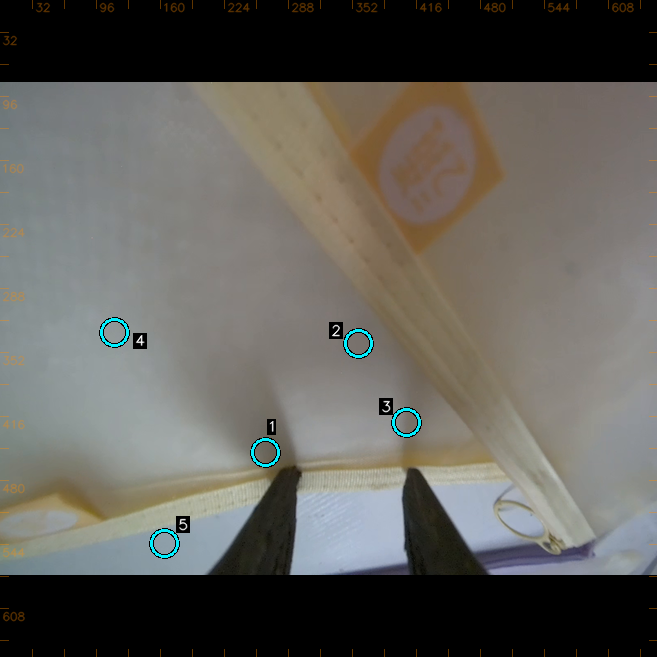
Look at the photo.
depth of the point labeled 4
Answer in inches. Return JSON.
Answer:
{"result_in": 2.7}
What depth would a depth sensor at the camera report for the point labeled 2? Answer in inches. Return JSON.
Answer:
{"result_in": 3.3}
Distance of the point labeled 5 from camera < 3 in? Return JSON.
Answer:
{"result": false}
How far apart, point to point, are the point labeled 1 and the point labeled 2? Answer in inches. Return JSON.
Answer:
{"result_in": 2.1}
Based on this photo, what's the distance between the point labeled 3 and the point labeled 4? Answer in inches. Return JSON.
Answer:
{"result_in": 3.6}
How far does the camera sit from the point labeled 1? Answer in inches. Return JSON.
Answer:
{"result_in": 4.0}
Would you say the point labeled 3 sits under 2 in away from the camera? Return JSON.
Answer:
{"result": false}
